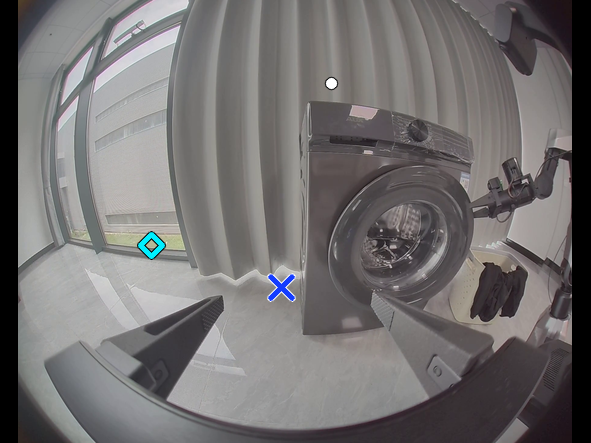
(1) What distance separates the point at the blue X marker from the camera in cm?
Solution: Roughly 91.3 centimetres.
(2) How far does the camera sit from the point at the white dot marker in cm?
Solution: Roughly 62.3 centimetres.
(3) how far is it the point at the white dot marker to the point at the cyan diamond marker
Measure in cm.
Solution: Roughly 191.8 centimetres.
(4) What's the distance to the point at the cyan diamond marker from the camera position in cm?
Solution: Roughly 119.0 centimetres.
